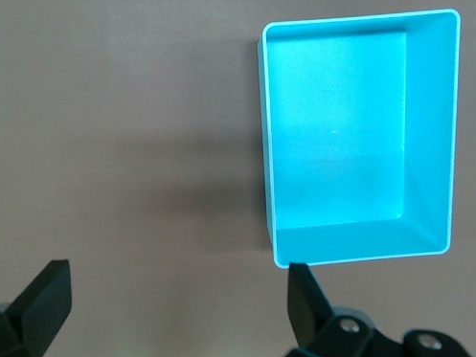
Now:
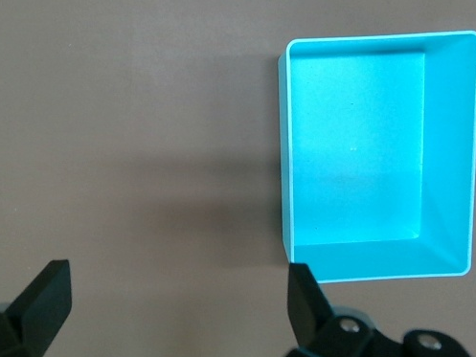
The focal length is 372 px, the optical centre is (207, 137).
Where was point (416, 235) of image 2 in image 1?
[398, 215]
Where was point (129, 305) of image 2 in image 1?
[117, 293]
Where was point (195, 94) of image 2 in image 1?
[174, 81]
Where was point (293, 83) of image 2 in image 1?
[273, 67]
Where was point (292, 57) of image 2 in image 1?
[269, 41]
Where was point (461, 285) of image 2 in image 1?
[441, 263]
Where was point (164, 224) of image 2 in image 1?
[148, 212]
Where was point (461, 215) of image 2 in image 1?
[441, 195]
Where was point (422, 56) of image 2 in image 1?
[403, 36]
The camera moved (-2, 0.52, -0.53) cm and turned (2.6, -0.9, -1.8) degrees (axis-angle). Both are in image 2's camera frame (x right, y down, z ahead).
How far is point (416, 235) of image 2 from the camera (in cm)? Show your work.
Same point in image 1: (398, 215)
Lens distortion: small
Corrected for the turn = (398, 215) rotated by (-2.6, 0.9, 1.8) degrees = (405, 240)
Parallax in x = 405 − 416 = -11 px
Pixels from centre = 405 − 207 = 198 px
Depth = (focal length × move right − pixels from centre × move ahead) / parallax = (372 × (-2) − 198 × (-0.53)) / (-11) = (-744 − (-104.94)) / (-11) = -639.06 / (-11) = 58.1 cm
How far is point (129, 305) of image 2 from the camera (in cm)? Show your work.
Same point in image 1: (117, 293)
Lens distortion: small
Corrected for the turn = (117, 293) rotated by (-2.6, 0.9, 1.8) degrees = (116, 310)
Parallax in x = 116 − 129 = -13 px
Pixels from centre = 116 − 207 = -91 px
Depth = (focal length × move right − pixels from centre × move ahead) / parallax = (372 × (-2) − (-91) × (-0.53)) / (-13) = (-744 − 48.23) / (-13) = -792.23 / (-13) = 60.9 cm
